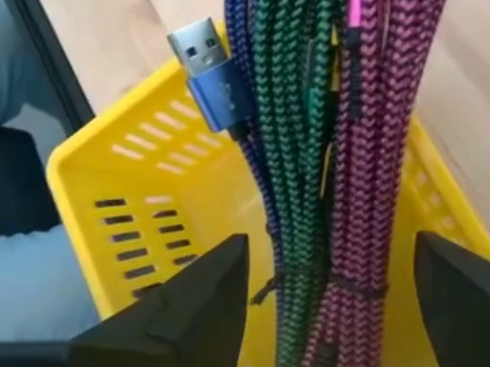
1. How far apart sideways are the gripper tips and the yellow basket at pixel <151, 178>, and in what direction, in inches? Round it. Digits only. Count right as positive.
-3
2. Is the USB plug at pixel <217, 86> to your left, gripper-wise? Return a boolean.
true
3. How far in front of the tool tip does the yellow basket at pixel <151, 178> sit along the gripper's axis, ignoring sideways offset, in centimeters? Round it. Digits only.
7
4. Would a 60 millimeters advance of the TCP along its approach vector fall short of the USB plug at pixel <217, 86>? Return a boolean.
false
